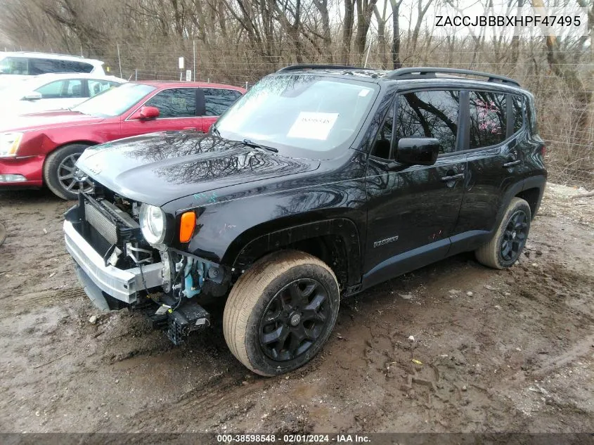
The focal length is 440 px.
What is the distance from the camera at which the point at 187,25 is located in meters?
20.4

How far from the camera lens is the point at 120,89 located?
23.3ft

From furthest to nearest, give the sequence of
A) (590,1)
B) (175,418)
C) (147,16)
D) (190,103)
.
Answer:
(147,16)
(590,1)
(190,103)
(175,418)

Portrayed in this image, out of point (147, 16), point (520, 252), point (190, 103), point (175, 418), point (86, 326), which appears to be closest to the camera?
point (175, 418)

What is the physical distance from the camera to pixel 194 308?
101 inches

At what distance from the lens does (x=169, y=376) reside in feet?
9.45

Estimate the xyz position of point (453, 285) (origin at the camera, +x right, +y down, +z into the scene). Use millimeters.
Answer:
(1546, 620, 4395)

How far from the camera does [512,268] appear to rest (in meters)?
4.90

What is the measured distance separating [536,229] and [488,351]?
3.51 metres

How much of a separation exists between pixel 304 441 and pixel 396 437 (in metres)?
0.52

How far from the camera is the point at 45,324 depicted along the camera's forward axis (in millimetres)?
3365

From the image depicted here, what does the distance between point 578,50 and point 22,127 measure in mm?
10872

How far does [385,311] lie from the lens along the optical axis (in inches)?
150

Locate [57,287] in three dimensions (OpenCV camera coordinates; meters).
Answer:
(-2.12, 0.57, 3.91)

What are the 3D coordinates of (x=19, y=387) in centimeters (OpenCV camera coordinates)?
(-170, 101, 272)

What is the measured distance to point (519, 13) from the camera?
11.2 metres

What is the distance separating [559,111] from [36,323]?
377 inches

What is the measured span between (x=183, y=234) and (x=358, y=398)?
149 cm

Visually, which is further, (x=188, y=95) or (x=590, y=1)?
(x=590, y=1)

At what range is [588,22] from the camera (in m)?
9.65

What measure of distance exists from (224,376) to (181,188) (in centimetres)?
130

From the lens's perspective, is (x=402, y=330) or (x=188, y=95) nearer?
(x=402, y=330)

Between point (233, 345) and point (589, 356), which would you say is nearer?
point (233, 345)
